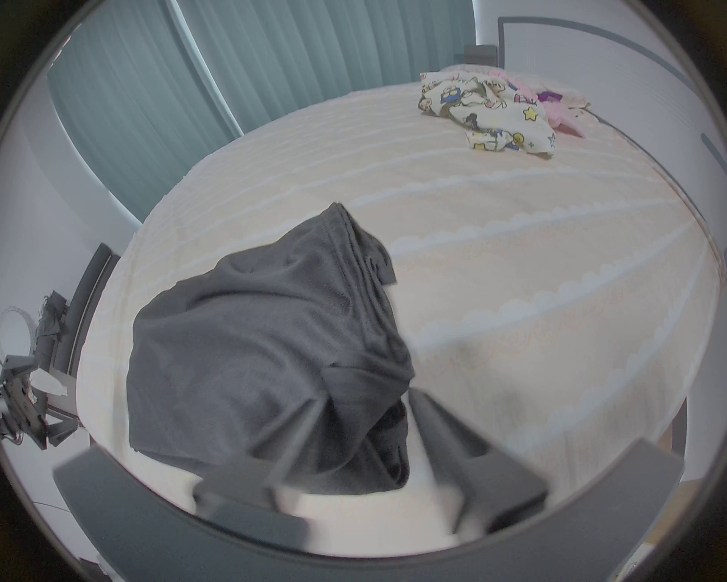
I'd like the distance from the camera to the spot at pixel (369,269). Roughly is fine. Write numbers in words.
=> sixteen centimetres
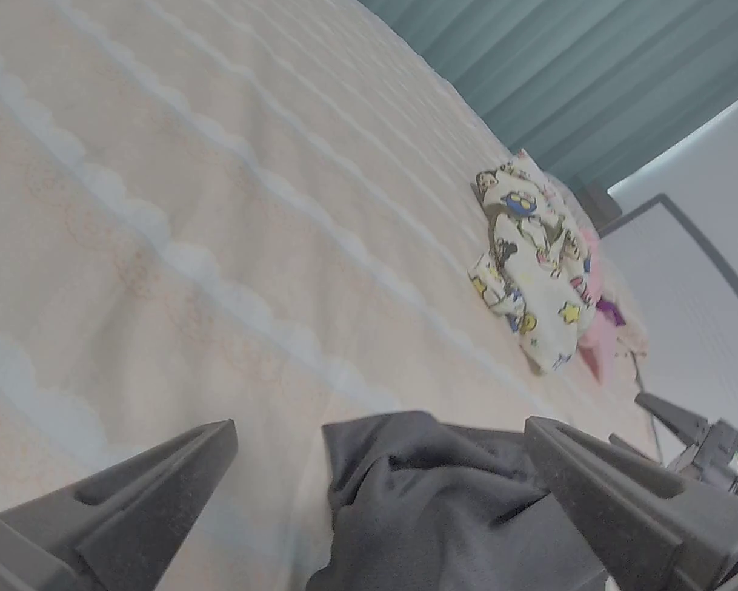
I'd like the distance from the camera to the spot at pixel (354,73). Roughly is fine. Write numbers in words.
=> thirty-six centimetres
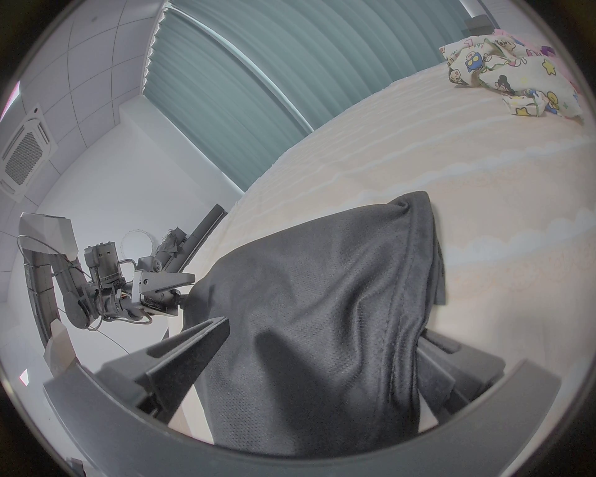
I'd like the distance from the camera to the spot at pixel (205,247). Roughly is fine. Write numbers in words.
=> sixty-seven centimetres
